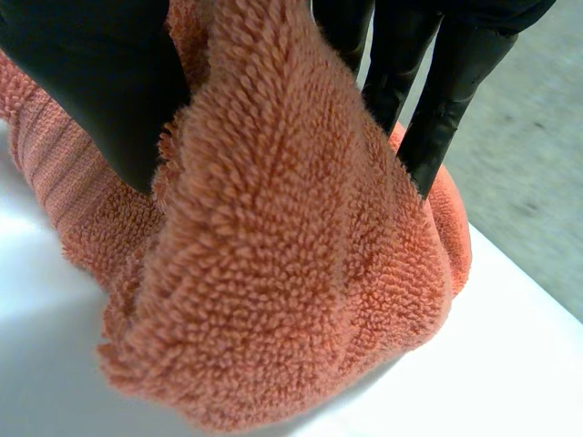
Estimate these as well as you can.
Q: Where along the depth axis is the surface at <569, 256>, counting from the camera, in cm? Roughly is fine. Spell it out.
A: fifty-one centimetres
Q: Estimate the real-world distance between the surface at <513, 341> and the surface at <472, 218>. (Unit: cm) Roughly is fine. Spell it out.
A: thirty-two centimetres
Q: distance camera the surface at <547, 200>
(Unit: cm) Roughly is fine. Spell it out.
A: fifty-two centimetres
